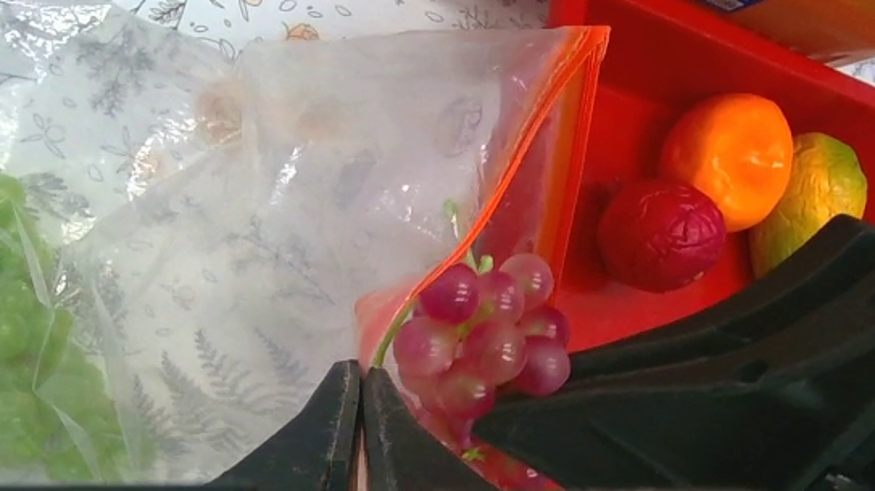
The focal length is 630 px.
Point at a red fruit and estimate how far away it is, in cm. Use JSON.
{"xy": [663, 227], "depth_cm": 34.2}
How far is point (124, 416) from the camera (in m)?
0.30
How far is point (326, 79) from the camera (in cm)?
33.3
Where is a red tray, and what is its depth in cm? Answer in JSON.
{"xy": [677, 53], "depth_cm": 36.0}
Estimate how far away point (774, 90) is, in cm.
38.8
